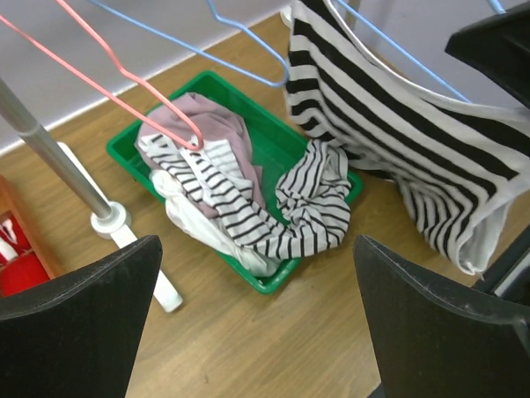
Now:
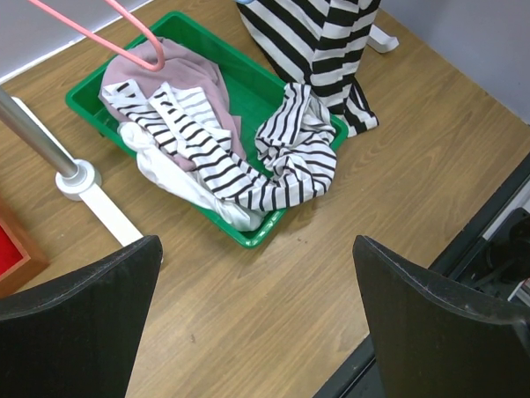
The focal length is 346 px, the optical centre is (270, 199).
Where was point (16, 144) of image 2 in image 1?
[57, 185]
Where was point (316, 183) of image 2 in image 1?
[330, 235]
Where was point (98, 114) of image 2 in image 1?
[132, 159]
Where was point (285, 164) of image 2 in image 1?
[302, 215]
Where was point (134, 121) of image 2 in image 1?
[165, 169]
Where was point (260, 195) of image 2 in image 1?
[277, 244]
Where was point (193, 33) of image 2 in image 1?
[222, 90]
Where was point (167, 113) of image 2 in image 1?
[195, 163]
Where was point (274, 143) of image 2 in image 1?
[293, 195]
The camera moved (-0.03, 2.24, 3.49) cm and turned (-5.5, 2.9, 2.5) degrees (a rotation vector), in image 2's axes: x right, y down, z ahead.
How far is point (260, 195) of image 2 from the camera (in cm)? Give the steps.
Same point in image 1: (277, 244)
Lens distortion: small
Without the rotation = (277, 244) rotated by (5.5, -2.9, -2.5) degrees = (261, 211)
Parallax in y = 211 − 195 = 16 px
Pixels from centre = 211 − 199 = 12 px
Depth = (focal length × move down − pixels from centre × move ahead) / parallax = (346 × 2.24 − 12 × 3.49) / 16 = (775.04 − 41.88) / 16 = 733.16 / 16 = 45.8 cm
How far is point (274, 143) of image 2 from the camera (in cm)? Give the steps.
Same point in image 1: (293, 195)
Lens distortion: small
Without the rotation = (293, 195) rotated by (5.5, -2.9, -2.5) degrees = (275, 161)
Parallax in y = 161 − 143 = 18 px
Pixels from centre = 161 − 199 = -38 px
Depth = (focal length × move down − pixels from centre × move ahead) / parallax = (346 × 2.24 − (-38) × 3.49) / 18 = (775.04 − (-132.62)) / 18 = 907.66 / 18 = 50.4 cm
